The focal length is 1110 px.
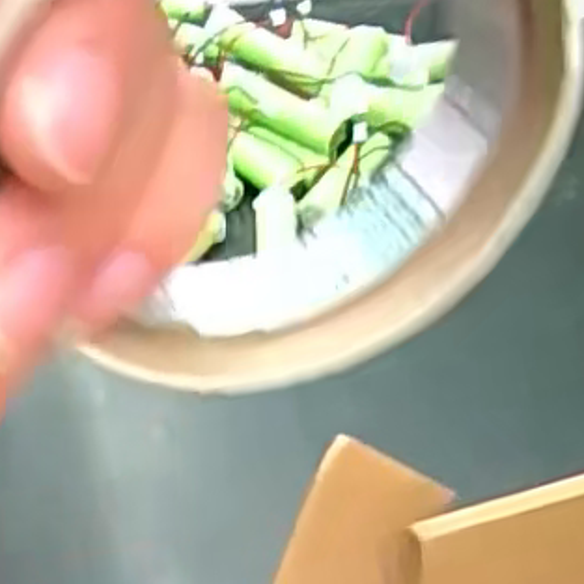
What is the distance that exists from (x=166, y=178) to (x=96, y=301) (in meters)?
0.02

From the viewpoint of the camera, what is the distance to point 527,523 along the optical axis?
0.875ft

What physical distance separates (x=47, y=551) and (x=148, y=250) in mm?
188

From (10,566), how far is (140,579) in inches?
1.45

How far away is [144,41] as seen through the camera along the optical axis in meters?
0.14

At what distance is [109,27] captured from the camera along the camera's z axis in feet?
0.42

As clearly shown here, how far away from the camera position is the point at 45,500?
0.32m

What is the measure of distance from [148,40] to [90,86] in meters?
0.01

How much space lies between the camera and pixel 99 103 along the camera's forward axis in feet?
0.42

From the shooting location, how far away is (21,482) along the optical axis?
0.32 m

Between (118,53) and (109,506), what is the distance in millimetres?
214

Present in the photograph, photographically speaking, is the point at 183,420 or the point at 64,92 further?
the point at 183,420

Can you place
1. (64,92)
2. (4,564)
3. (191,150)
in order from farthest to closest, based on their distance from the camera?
1. (4,564)
2. (191,150)
3. (64,92)

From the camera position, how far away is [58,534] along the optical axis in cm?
31.5

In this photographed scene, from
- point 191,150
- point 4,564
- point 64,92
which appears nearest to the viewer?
point 64,92

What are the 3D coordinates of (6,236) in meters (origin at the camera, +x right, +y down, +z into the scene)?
(-0.035, -0.007, 0.134)

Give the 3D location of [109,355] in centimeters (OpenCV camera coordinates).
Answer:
(-2.6, 0.9, 15.9)

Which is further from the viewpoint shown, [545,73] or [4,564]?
[4,564]

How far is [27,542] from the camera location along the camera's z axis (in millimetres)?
313

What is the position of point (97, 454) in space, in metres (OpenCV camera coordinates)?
(-0.058, 0.048, 0.329)

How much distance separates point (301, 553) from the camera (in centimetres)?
26.0

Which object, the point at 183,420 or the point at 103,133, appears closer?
the point at 103,133

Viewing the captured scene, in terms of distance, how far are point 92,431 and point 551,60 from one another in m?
0.21
